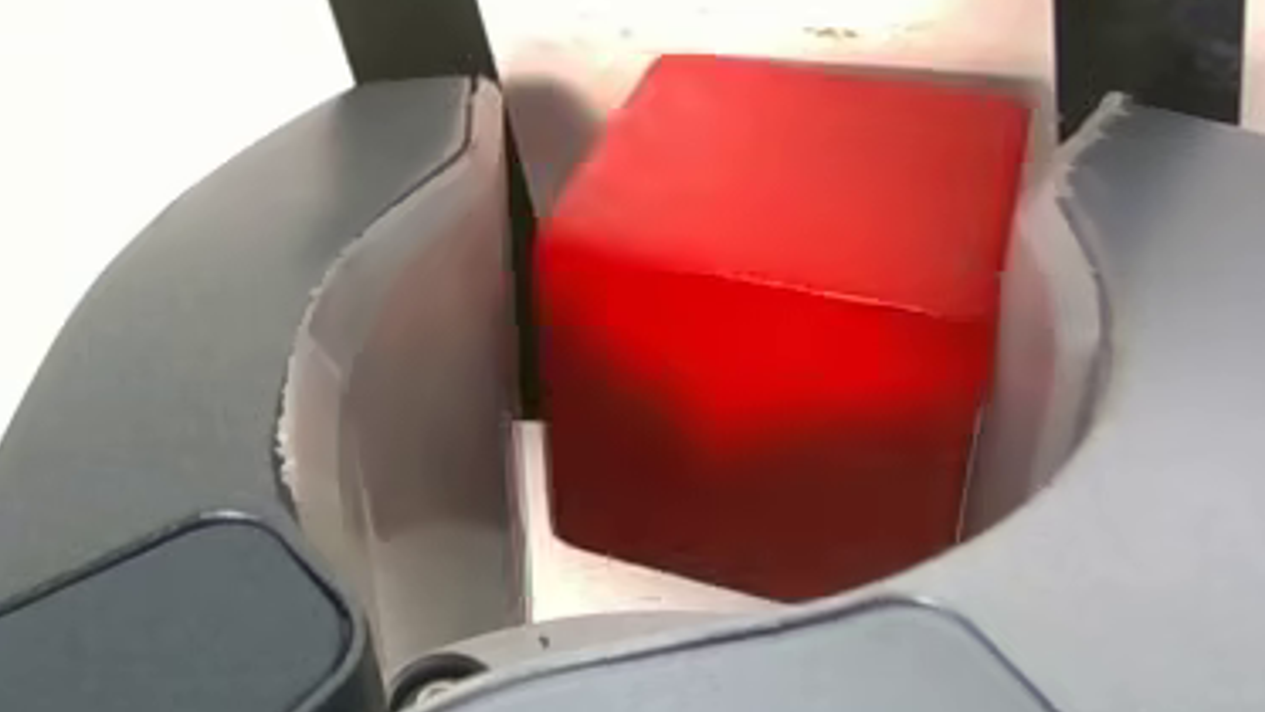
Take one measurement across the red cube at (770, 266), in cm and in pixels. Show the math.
Actual size ≈ 5.4 cm
Edge pixels: (721, 586), (801, 66)
Apparent size = √((801 − 721)² + (586 − 66)²) = 526 px
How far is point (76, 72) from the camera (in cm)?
16.9
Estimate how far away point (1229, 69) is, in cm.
13.6
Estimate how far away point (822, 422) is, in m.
0.113
